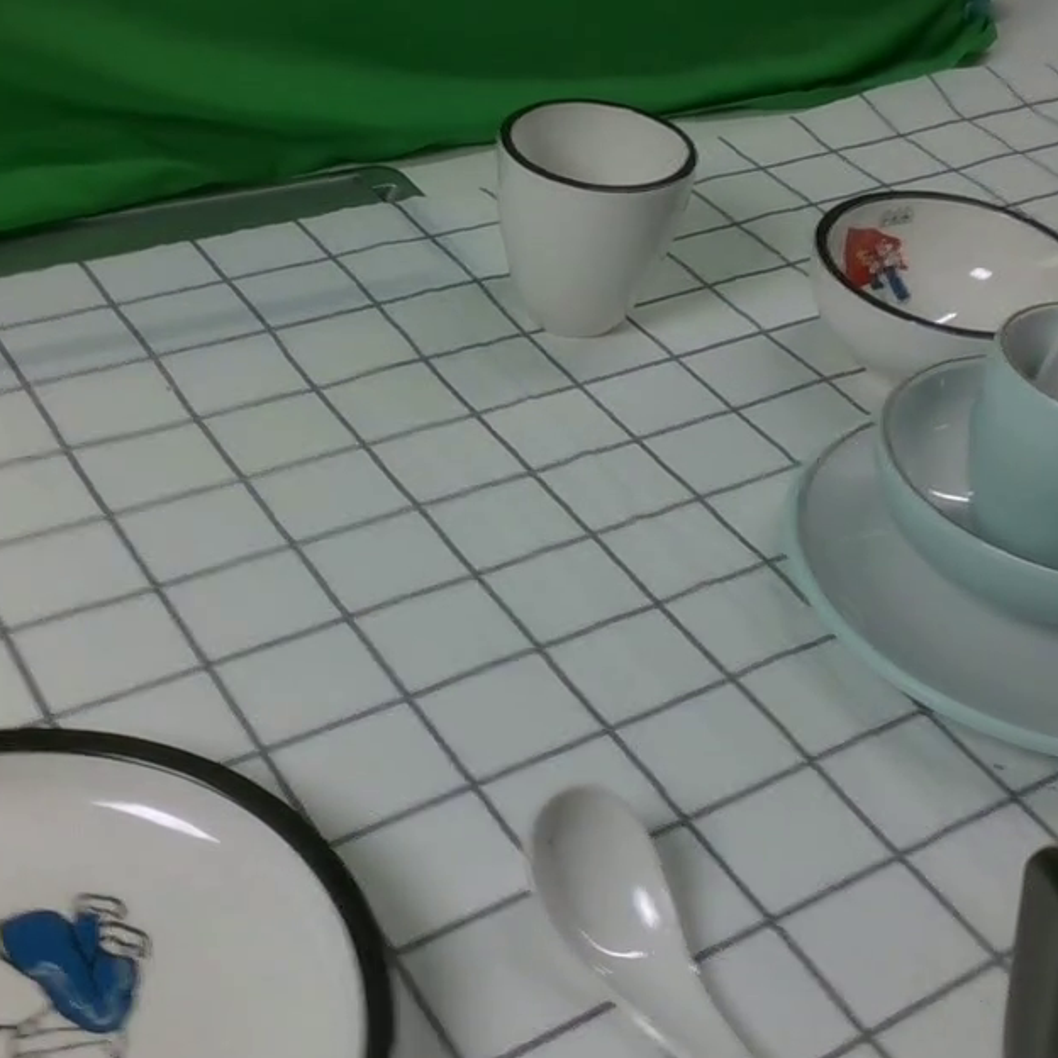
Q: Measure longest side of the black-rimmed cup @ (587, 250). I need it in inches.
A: Roughly 3.9 in.
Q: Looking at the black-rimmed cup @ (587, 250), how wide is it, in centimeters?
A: Roughly 6.8 cm.
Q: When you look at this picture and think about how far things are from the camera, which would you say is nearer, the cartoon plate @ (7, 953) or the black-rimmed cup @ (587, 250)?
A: The cartoon plate.
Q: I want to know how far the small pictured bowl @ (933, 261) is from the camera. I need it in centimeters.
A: Roughly 65.2 cm.
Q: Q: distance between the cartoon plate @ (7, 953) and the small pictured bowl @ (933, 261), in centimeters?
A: Roughly 46.4 cm.
